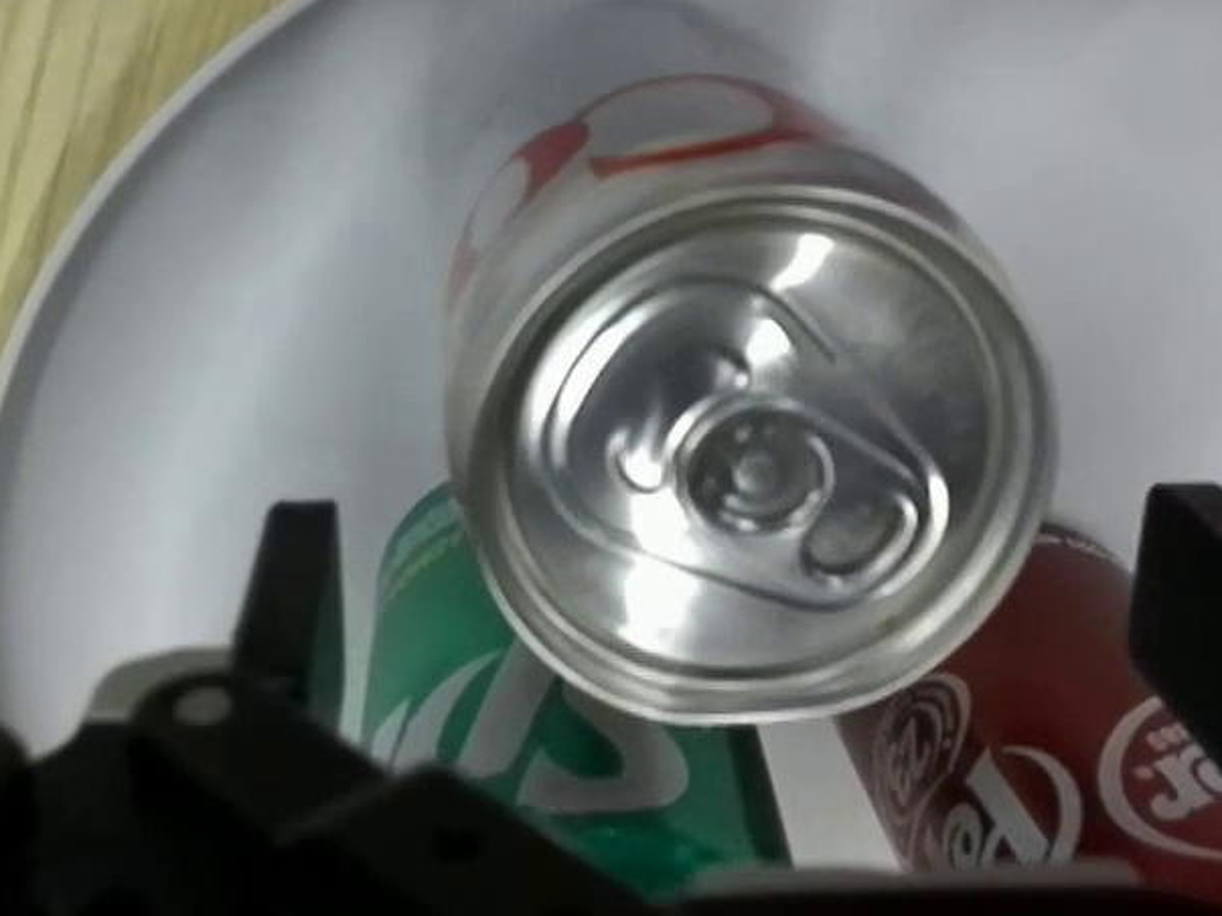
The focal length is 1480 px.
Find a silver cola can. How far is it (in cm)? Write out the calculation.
Pixel: (748, 394)
Edges: (449, 363), (1037, 353)
Size in pixels = sqrt((1037 - 449)^2 + (363 - 353)^2) = 588 px
Physical size: about 5.3 cm
Depth = focal length * physical size / size in pixels = 1480 * 5.3 / 588 = 13.3 cm
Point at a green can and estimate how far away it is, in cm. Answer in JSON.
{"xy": [651, 793], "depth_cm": 16.6}
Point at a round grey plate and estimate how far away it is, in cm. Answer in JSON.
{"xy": [1182, 140], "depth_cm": 22.6}
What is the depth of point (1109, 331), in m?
0.24
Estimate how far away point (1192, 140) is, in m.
0.23
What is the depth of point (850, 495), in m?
0.14
